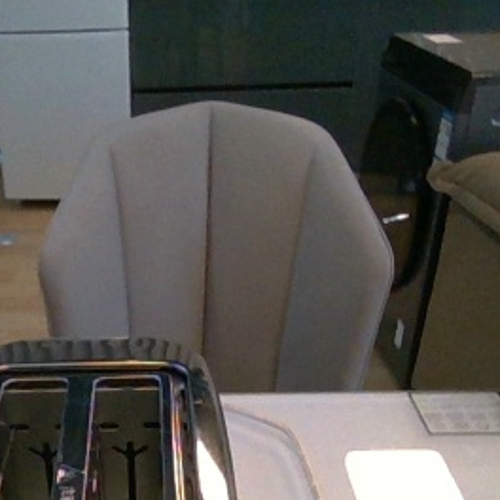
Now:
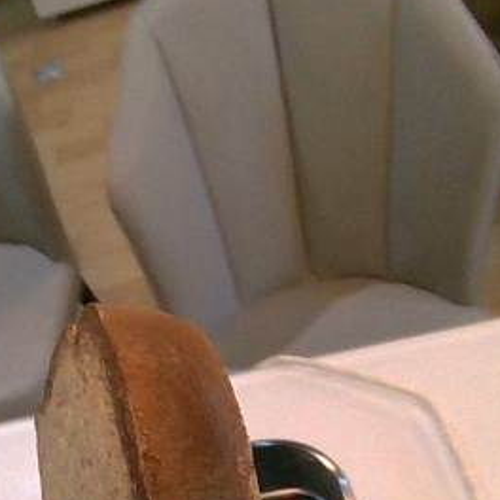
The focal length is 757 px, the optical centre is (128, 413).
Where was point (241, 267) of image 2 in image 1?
hidden
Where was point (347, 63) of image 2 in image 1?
[262, 215]
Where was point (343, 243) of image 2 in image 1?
[235, 375]
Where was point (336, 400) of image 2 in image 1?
hidden
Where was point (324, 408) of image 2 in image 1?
hidden
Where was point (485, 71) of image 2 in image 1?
[370, 240]
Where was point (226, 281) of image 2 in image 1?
hidden
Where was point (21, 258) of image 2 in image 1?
out of view
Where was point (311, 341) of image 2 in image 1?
hidden
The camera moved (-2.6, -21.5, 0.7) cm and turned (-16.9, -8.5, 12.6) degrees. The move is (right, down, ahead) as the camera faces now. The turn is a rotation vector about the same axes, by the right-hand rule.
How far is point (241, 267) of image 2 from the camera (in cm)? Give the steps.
Same point in image 1: hidden, so can't triangulate
Estimated depth ~ 113.9 cm
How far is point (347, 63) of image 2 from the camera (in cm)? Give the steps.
Same point in image 1: (262, 215)
Lens distortion: small
Corrected for the turn = (262, 215) rotated by (16.9, 8.5, -12.6) degrees = (327, -109)
Shift in y = -109 - 63 = -172 px
Pixels from centre = -109 - 413 = -522 px
Depth = (focal length * move down - pixels from centre * move ahead) / shift = (757 * (-21.5) - (-522) * 0.7) / (-172) = (-16275.5 - (-365.4)) / (-172) = -15910.1 / (-172) = 92.5 cm
